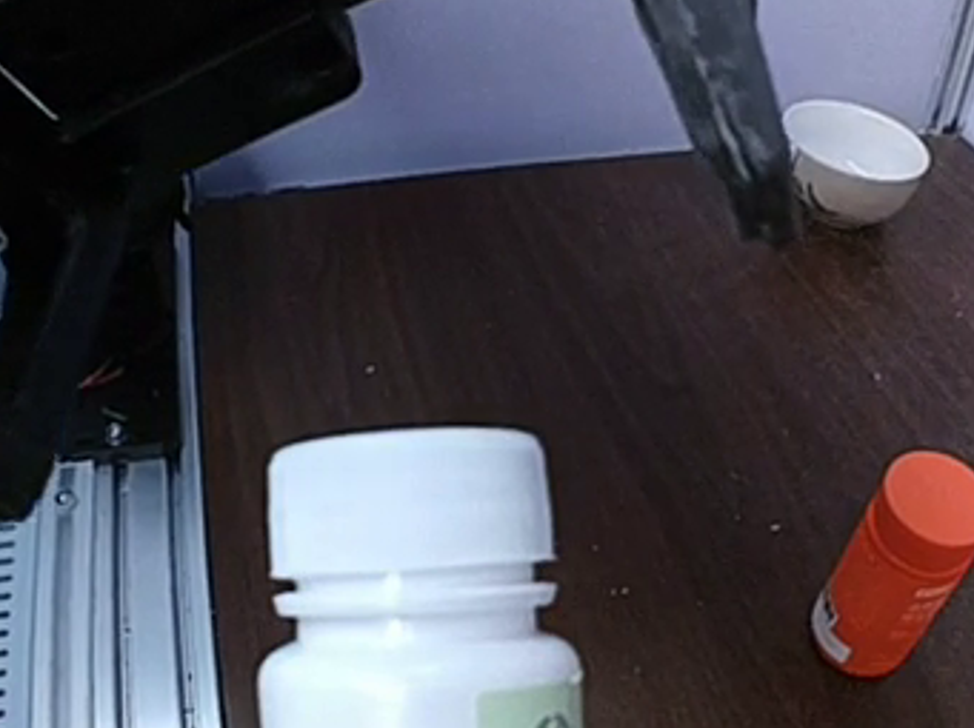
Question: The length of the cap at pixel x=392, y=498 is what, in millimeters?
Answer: 24 millimeters.

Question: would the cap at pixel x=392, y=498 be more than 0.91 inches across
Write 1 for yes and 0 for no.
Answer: 0

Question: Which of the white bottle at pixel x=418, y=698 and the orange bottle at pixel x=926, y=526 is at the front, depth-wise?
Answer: The nearer one is the white bottle.

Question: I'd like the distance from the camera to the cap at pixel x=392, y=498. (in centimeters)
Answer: The camera is 7.7 centimeters from the cap at pixel x=392, y=498.

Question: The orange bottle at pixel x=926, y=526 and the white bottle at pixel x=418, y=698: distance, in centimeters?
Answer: Straight line: 34.5 centimeters.

